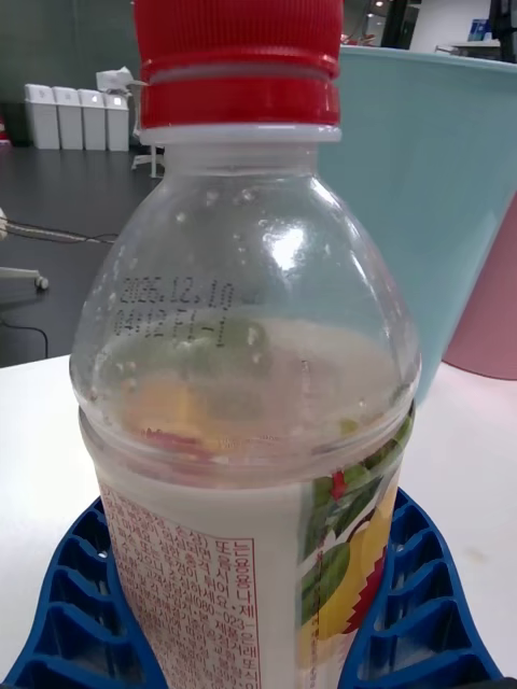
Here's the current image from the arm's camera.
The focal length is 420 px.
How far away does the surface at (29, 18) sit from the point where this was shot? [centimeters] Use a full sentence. The camera is separated from the surface at (29, 18) by 487.5 centimeters.
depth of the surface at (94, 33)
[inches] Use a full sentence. In this image, the depth of the surface at (94, 33) is roughly 207.3 inches.
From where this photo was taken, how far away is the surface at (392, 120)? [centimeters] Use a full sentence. In this image, the depth of the surface at (392, 120) is roughly 20.5 centimeters.
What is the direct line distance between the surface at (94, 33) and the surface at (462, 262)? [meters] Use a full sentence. Measured point to point, the surface at (94, 33) and the surface at (462, 262) are 6.706 meters apart.
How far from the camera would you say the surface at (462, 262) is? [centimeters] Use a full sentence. The surface at (462, 262) sits 25.0 centimeters from the camera.
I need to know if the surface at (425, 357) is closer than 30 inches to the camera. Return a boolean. true
